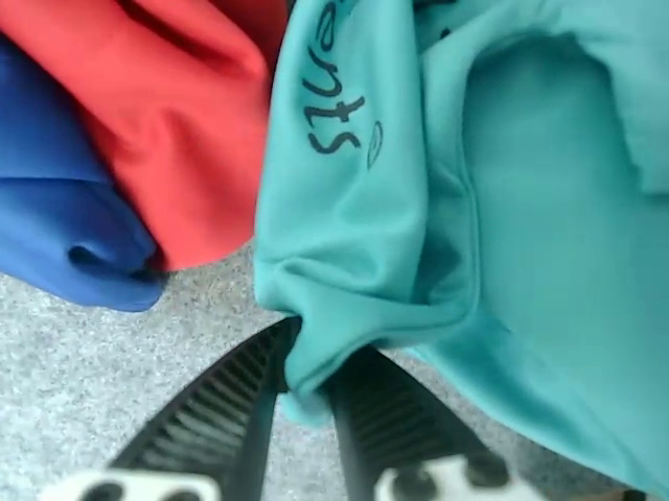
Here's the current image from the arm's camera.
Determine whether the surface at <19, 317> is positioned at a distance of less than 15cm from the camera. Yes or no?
No
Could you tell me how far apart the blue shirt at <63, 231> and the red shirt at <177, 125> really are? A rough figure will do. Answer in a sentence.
A string stretched from the blue shirt at <63, 231> to the red shirt at <177, 125> would measure 4cm.
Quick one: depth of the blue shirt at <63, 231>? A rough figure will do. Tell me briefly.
The blue shirt at <63, 231> sits 11cm from the camera.
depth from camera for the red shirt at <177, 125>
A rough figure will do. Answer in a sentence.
The distance from the camera to the red shirt at <177, 125> is 12cm.
